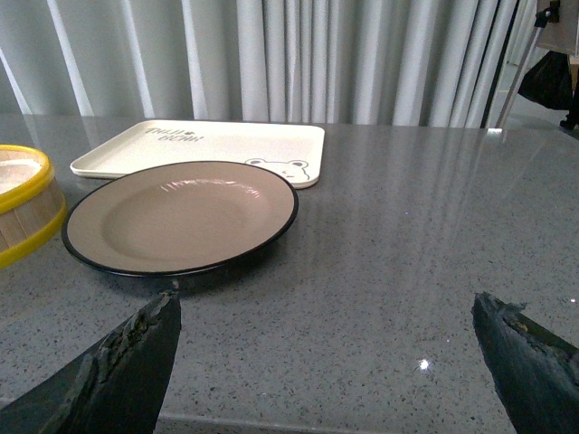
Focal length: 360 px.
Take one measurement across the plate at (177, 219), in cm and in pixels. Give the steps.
Real size ≈ 21.4 cm
Opposite edges: (62, 230), (296, 207)
Size in the image = sqrt((296 - 62)^2 + (230 - 207)^2) = 235 px
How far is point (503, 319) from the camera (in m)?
0.09
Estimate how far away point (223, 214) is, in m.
0.40
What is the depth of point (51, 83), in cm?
84.3
